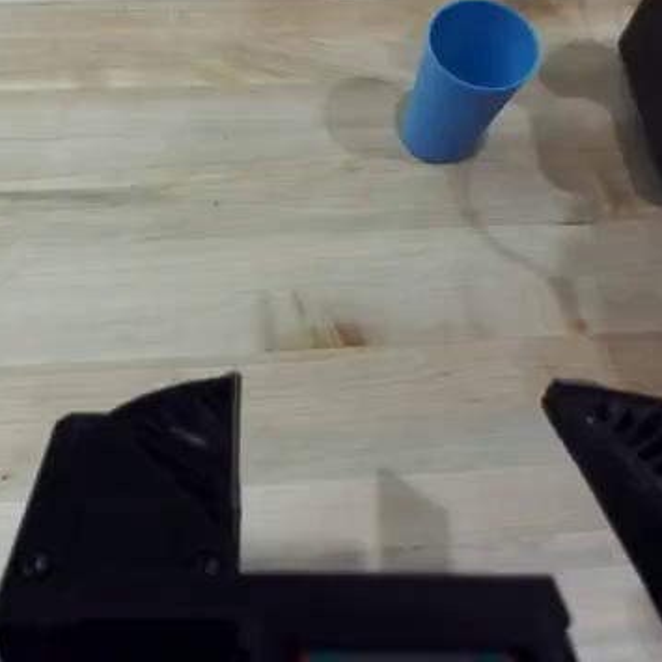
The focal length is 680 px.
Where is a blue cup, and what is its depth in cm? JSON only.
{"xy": [480, 62], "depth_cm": 50.3}
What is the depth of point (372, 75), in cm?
56.6
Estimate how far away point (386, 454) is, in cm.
46.3
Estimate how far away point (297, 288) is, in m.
0.50
